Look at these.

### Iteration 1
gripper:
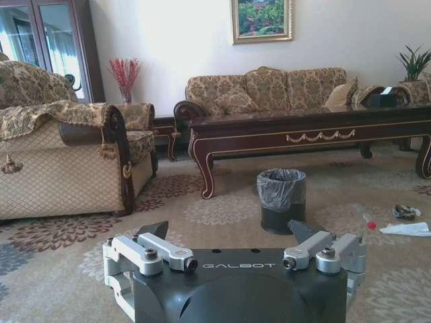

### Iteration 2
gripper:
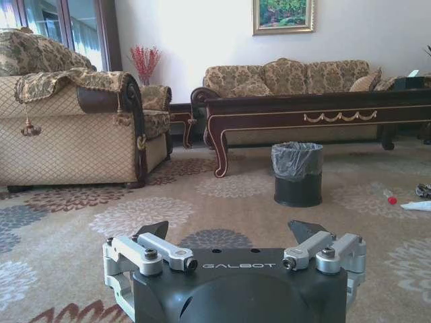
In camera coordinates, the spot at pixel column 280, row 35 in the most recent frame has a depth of 3.5 meters.

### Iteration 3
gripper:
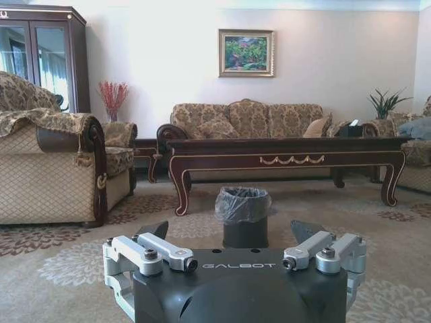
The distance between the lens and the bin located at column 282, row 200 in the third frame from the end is 1.2 meters.
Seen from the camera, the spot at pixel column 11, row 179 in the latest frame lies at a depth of 1.5 meters.

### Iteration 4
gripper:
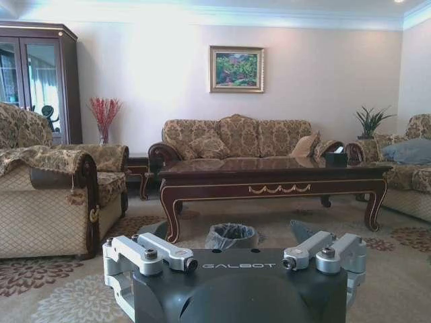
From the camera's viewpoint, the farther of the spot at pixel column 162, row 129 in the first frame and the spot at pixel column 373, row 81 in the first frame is the spot at pixel column 373, row 81 in the first frame.
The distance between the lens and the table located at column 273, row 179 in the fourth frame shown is 1.9 meters.
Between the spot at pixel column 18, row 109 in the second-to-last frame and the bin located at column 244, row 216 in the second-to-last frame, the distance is 1.6 meters.
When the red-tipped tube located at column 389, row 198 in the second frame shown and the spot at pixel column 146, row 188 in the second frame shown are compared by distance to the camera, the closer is the red-tipped tube located at column 389, row 198 in the second frame shown.
